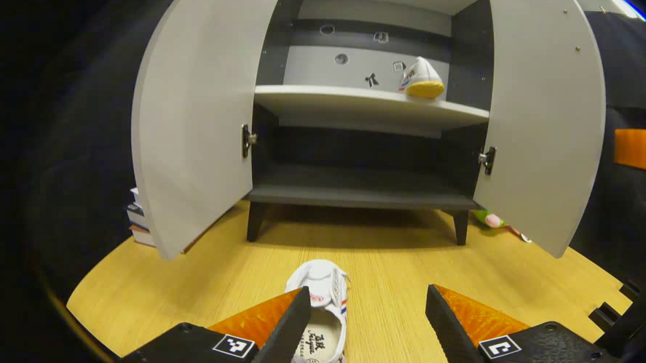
Estimate depth: the yellow sole at [424, 92]. Give it in cm. Just the number.
31.9
Find the depth of the spot at pixel [289, 195]. Give it in cm. Just the number.
41.1
Please determine how far apart the yellow sole at [424, 92] and the spot at pixel [320, 252] are. Give it in cm. Just the number.
38.0
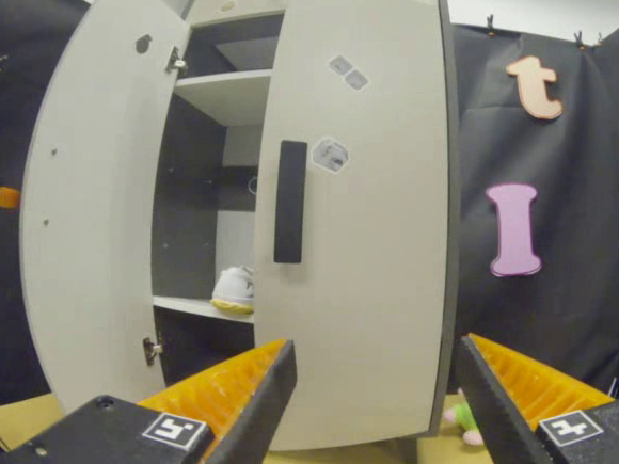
Estimate depth: the white sneaker at [234, 289]. Give it in cm. Just the number.
48.5
Find the depth of the spot at pixel [222, 283]. Give it in cm. Just the number.
49.3
Please determine how far apart the spot at pixel [170, 200] and the white sneaker at [234, 289] are. Give it in cm. Just the number.
25.6
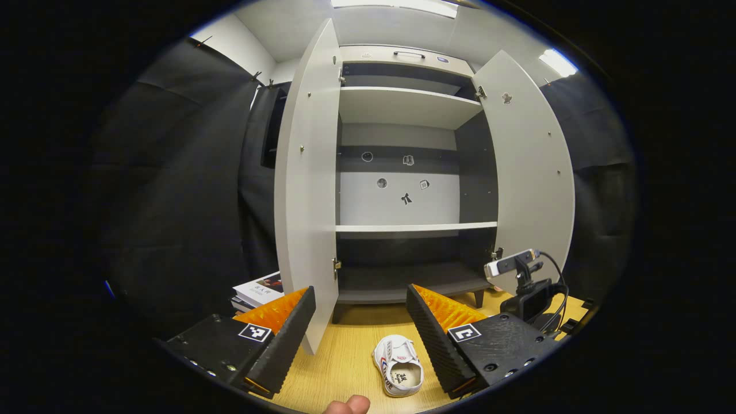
Estimate depth: the open cabinet at [402, 227]. Give it in cm. Just the number.
39.1
Find the depth of the spot at pixel [393, 106]. Give it in cm. Just the number.
52.5
Please determine how far apart the spot at pixel [362, 280] and the open cabinet at [402, 227] are. Give it in cm. Just the number.
23.9
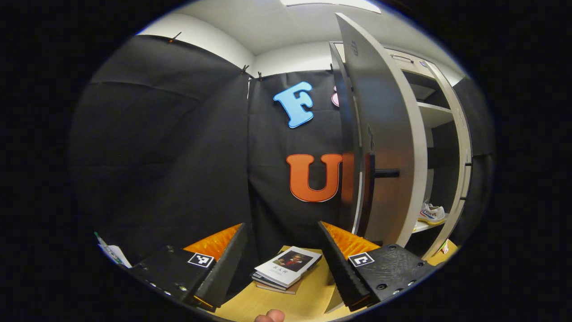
Estimate depth: the spot at pixel [240, 121]. Give it in cm. Just the number.
79.6
Find the depth of the spot at pixel [168, 176]. Give it in cm. Just the number.
43.9
Please determine how far apart the spot at pixel [250, 261] and the spot at pixel [308, 94] are. Give it in cm. Just the number.
131.5
